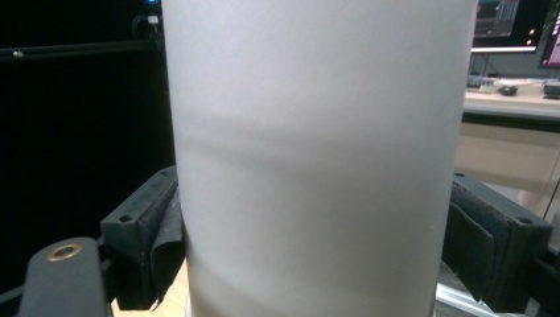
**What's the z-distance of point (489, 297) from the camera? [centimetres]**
Approximately 6.9 cm.

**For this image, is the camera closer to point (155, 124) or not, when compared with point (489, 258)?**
No.

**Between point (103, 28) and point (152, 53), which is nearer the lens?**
That's point (103, 28).

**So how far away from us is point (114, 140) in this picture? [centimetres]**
I'd say 118.2 cm.

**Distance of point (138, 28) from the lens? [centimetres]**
I'd say 123.5 cm.

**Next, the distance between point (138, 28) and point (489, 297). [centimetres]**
Approximately 146.8 cm.

